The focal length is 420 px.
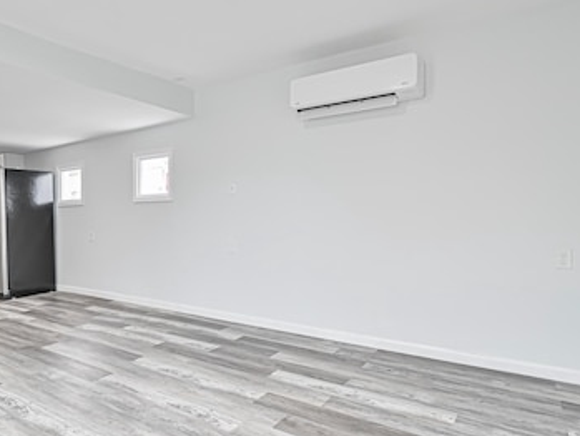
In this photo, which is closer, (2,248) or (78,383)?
(78,383)

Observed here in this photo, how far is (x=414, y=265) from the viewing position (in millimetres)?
3571

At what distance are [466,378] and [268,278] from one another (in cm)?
179

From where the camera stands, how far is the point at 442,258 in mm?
3488

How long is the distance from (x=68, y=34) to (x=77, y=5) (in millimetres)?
461

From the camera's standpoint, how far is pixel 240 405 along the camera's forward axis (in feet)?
8.07

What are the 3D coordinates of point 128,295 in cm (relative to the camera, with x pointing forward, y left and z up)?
(514, 212, -101)

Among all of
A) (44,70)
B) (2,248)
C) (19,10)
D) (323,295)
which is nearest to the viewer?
(19,10)

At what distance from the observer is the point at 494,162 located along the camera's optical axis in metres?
3.34

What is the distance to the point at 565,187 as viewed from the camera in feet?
10.4

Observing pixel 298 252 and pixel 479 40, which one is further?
pixel 298 252

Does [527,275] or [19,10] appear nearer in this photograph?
[19,10]

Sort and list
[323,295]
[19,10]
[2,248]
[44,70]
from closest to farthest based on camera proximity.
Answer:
[19,10], [44,70], [323,295], [2,248]

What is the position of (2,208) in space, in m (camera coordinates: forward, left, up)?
(5.13, 4.00, 0.13)

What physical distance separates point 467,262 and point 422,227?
1.27 feet

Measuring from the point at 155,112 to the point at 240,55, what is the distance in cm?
118

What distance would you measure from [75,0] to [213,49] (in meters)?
1.24

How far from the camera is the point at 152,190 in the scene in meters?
5.01

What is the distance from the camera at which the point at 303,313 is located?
400cm

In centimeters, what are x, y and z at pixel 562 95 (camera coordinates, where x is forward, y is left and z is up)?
(318, -171, 80)

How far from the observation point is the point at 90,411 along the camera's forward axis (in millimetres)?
2208

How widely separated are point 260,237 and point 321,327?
1.02 m

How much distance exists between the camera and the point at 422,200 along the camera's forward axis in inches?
139
